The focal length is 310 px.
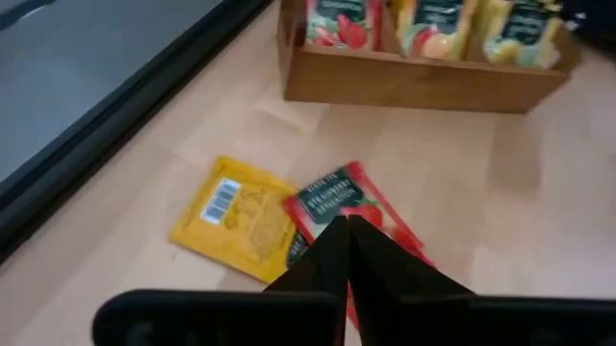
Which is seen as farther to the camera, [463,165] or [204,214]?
[463,165]

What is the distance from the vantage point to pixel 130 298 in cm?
3.4

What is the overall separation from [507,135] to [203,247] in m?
0.276

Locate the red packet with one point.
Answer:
(339, 200)

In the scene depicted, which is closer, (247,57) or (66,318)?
(66,318)

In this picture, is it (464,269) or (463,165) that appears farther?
(463,165)

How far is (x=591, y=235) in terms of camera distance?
247mm

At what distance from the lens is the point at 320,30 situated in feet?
0.769

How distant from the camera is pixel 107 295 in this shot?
157mm

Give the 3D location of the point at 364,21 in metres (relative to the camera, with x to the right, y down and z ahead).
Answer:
(0.043, -0.125, 0.250)

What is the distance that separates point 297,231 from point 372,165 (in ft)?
0.265

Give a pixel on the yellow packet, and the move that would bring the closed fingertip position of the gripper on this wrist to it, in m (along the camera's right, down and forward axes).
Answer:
(234, 215), offset (-0.056, 0.005, 0.077)

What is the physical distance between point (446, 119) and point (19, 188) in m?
0.301

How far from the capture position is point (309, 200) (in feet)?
0.668

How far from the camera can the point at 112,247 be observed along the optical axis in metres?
0.168

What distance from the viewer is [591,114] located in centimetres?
32.7

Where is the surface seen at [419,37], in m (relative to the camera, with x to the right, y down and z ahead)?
(0.086, -0.111, 0.247)

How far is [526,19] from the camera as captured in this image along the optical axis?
0.244m

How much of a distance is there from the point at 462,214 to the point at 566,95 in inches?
8.89
